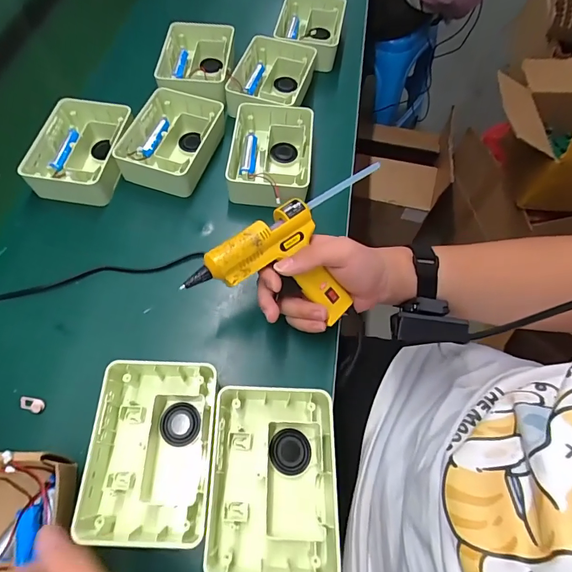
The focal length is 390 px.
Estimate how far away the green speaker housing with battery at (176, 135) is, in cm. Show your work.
Edge pixels: (193, 95), (144, 186)
Real span ~ 14.4 cm
Span in pixels = sqrt((193 - 144)**2 + (186 - 95)**2) = 103 px
Distance = focal length * real span / span in pixels = 390 * 14.4 / 103 = 54.5 cm
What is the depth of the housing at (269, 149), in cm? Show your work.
Edge pixels: (271, 105), (271, 208)
Real span ~ 14.0 cm
Span in pixels = 208 - 105 = 103 px
Distance = focal length * real span / span in pixels = 390 * 14.0 / 103 = 53.0 cm
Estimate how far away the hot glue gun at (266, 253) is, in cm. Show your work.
Edge pixels: (371, 164), (331, 326)
Real span ~ 17.1 cm
Span in pixels = sqrt((371 - 331)**2 + (326 - 164)**2) = 167 px
Distance = focal length * real span / span in pixels = 390 * 17.1 / 167 = 39.9 cm
